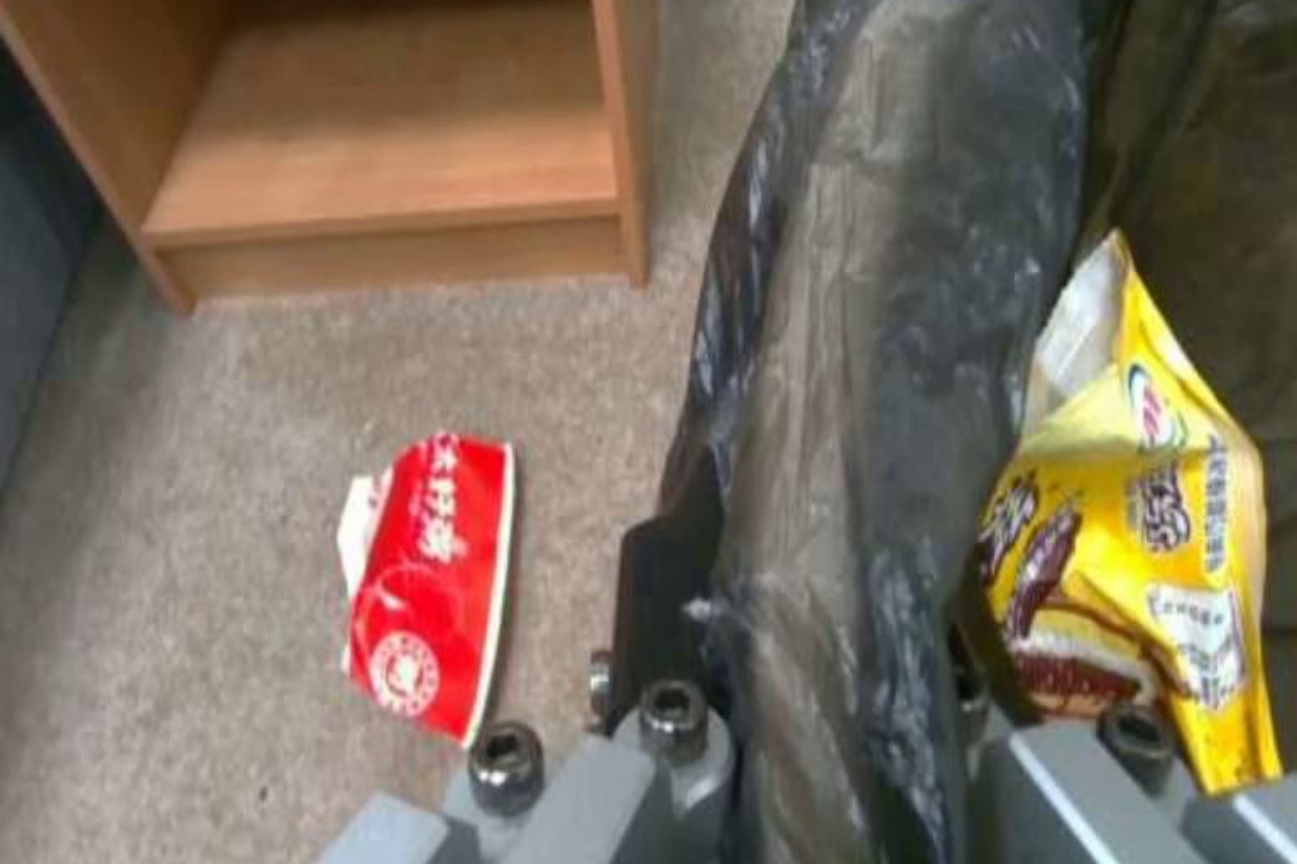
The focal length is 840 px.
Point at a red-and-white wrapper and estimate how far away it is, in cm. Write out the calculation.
Position in the image: (428, 577)
Opposite edges: (345, 580), (505, 595)
Apparent size = √((505 − 345)² + (595 − 580)²) = 161 px
Physical size ≈ 9.9 cm
Depth = focal length × physical size / apparent size = 840 × 9.9 / 161 = 51.7 cm
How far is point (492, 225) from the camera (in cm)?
65.7
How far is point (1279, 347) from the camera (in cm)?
23.9
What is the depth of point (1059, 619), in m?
0.247
